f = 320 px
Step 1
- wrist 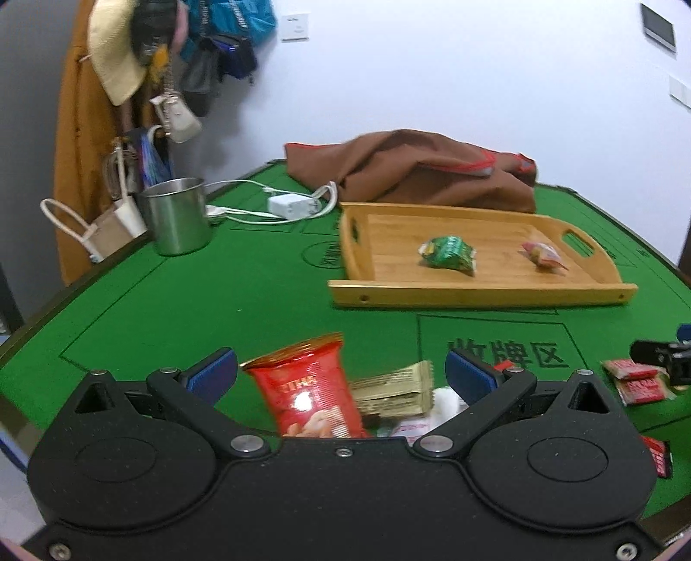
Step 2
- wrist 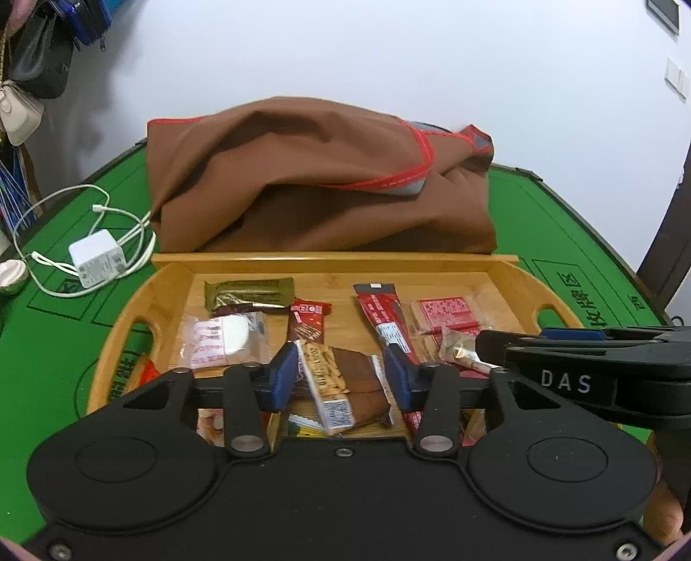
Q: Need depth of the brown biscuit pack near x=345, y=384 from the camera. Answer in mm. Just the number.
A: 173
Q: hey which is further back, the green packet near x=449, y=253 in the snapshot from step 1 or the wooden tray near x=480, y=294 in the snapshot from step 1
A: green packet
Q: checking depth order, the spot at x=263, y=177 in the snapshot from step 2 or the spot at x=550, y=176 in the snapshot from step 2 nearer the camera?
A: spot at x=263, y=177 in the snapshot from step 2
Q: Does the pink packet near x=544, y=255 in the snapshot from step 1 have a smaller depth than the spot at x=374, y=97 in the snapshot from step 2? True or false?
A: True.
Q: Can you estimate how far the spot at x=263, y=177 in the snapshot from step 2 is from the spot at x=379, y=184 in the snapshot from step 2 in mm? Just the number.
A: 95
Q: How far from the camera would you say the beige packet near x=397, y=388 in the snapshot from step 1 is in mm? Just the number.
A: 184
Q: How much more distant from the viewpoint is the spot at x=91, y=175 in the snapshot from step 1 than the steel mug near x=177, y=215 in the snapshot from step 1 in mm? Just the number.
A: 286
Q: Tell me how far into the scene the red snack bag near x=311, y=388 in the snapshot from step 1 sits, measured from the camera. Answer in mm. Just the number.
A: 160
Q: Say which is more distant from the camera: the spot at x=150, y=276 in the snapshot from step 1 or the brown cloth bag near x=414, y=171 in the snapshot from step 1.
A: brown cloth bag near x=414, y=171 in the snapshot from step 1
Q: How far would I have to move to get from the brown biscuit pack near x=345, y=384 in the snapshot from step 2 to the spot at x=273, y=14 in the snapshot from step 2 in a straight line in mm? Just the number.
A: 708
